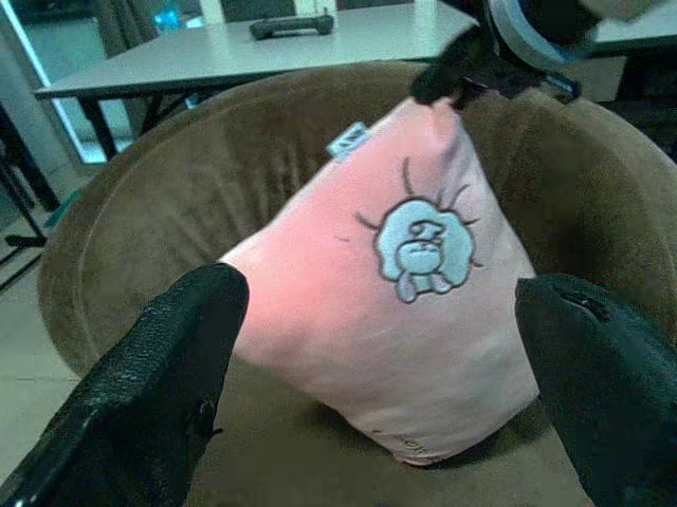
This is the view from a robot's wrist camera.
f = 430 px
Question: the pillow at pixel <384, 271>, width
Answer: approx. 22.3 cm

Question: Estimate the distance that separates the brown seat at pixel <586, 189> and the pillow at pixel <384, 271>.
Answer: approx. 32.7 cm

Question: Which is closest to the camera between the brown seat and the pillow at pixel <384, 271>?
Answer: the pillow

